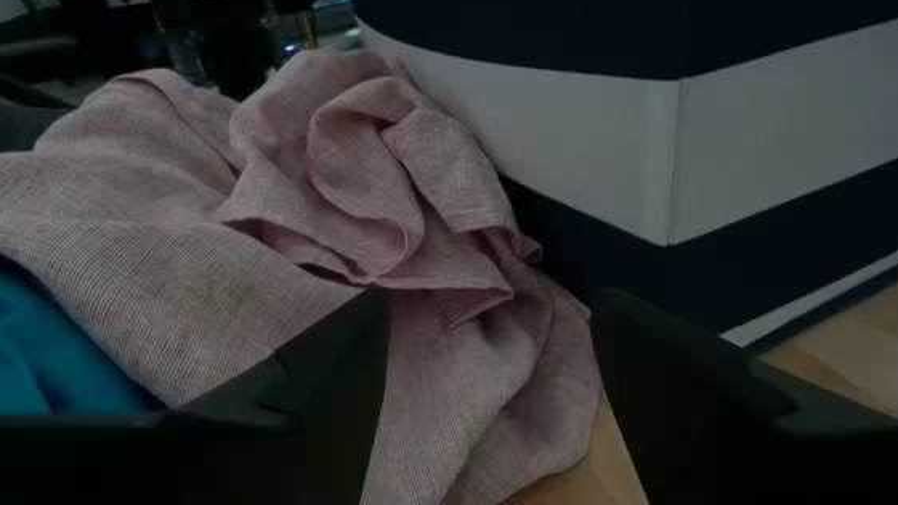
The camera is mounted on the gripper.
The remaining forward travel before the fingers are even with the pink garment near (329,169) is 0.161 meters.
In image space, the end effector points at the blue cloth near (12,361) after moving down.
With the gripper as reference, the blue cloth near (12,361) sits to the left.
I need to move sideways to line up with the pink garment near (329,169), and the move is 0.068 meters left.
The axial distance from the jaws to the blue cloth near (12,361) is 0.017 meters.
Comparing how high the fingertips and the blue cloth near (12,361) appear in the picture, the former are higher.
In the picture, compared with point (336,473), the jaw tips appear higher.
